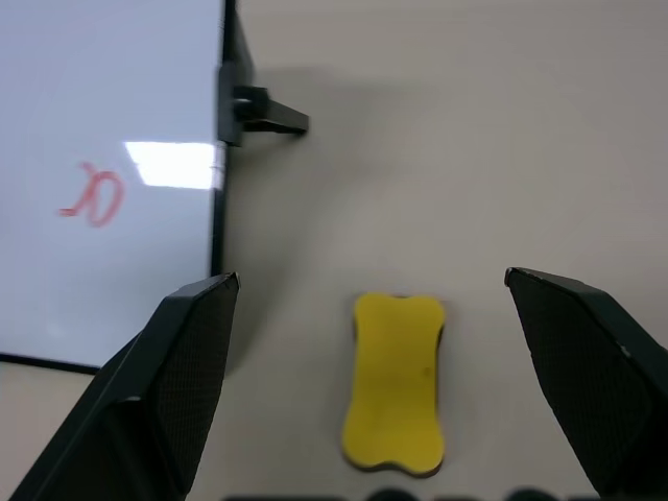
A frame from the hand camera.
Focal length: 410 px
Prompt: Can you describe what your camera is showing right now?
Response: Between my two dark gripper fingers I see a yellow, dark-bottomed eraser-like object lying on a pale surface, with a black-edged whiteboard bearing a red mark at the upper left.

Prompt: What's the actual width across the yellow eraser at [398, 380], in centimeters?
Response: About 3.5 cm.

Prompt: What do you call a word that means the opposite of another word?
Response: An antonym

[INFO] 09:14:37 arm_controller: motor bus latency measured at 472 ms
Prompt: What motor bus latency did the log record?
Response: 472 ms

